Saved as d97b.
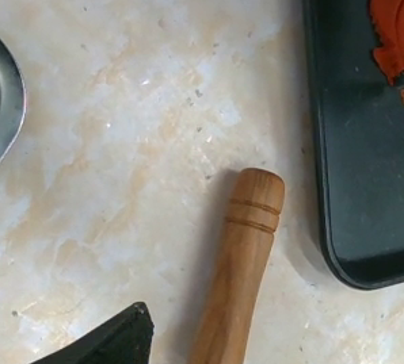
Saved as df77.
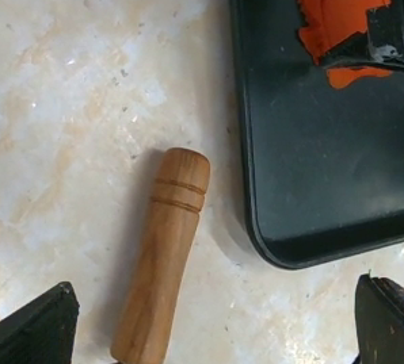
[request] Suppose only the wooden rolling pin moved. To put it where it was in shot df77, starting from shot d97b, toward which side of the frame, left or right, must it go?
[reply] left
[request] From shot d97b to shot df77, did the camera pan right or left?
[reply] right
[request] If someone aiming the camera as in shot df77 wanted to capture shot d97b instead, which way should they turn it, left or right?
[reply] left
